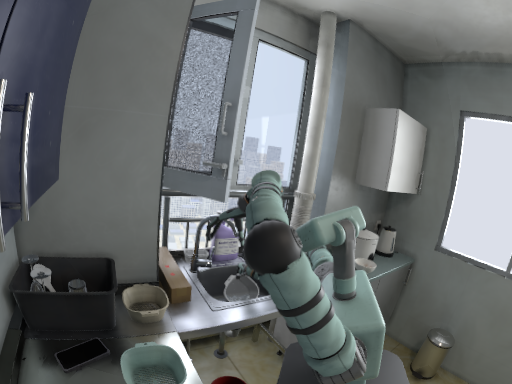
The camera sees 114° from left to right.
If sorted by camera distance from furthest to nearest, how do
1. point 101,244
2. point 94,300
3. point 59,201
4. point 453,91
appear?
point 453,91 > point 101,244 > point 59,201 > point 94,300

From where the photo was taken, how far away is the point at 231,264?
140.6 cm

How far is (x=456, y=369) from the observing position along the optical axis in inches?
50.43

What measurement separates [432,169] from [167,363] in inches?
84.53

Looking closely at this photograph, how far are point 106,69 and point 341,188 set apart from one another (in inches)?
60.43

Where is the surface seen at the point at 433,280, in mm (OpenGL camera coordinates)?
(1445, -720, -1653)

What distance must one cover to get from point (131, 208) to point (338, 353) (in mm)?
839

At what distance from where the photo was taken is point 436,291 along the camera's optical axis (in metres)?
1.613

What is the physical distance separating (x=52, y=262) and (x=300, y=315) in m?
0.919

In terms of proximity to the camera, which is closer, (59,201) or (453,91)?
(59,201)

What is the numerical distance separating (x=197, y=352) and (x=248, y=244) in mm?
1662

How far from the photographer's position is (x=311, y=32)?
5.355 ft

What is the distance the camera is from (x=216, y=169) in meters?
1.124

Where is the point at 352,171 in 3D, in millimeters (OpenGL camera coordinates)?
(684, 145, -1726)

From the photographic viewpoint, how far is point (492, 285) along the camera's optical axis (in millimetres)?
1214

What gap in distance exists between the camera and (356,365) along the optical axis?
1.244 feet

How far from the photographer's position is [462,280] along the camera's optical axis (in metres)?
1.436

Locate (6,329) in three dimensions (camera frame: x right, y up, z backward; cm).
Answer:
(-78.8, -43.4, -44.5)

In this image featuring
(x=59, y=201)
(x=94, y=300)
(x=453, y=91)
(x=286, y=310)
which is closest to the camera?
(x=286, y=310)

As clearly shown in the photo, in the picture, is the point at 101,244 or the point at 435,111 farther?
the point at 435,111

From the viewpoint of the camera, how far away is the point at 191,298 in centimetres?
101.1

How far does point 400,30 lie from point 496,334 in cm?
235.7

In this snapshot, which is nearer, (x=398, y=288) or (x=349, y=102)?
(x=349, y=102)
